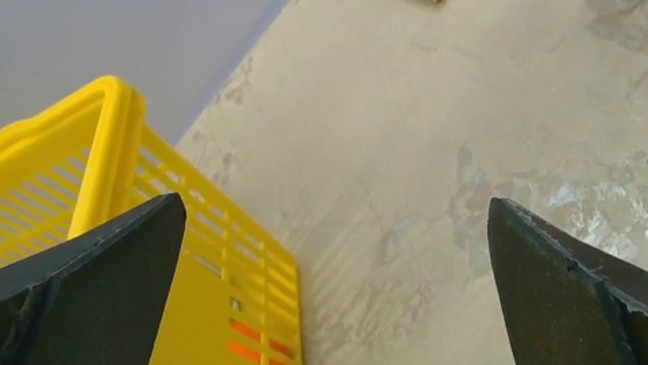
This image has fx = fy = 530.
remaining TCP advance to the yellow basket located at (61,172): 14.4 cm
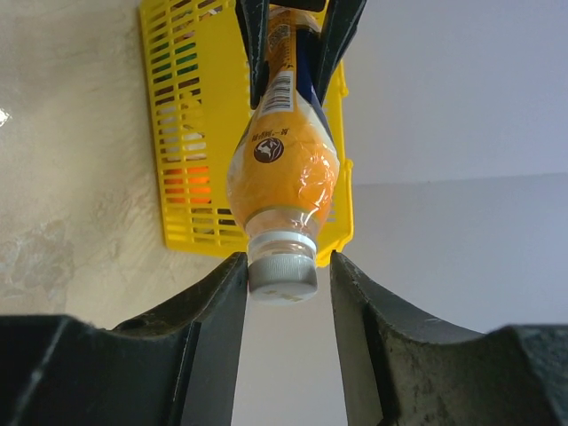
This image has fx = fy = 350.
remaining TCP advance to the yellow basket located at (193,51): 39.5 cm
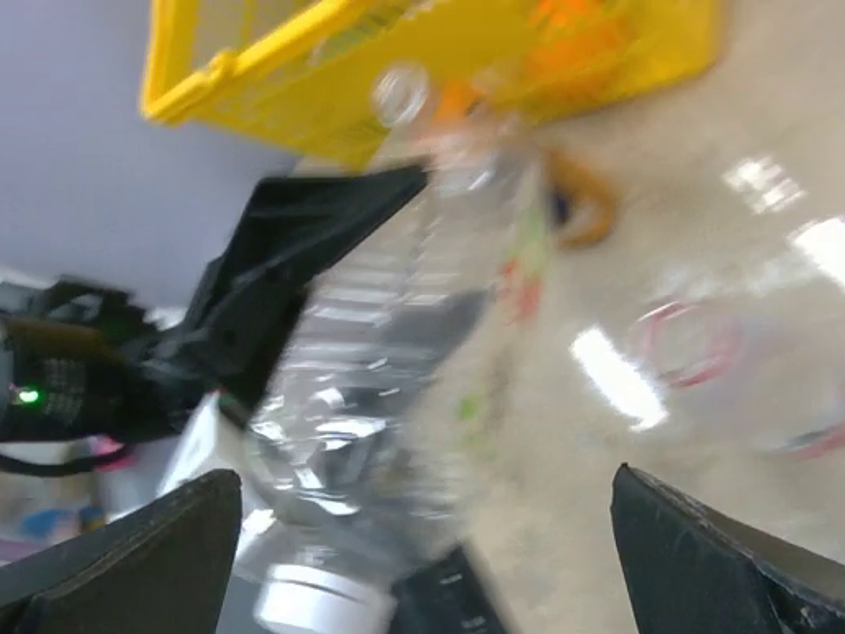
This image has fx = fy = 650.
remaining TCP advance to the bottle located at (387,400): 5.6 cm
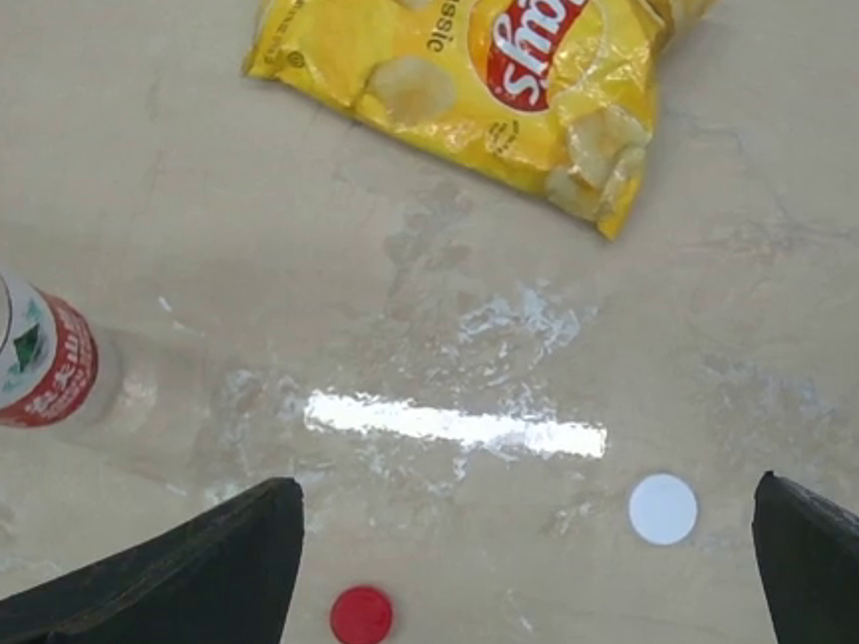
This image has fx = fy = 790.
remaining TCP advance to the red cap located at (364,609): 9.1 cm
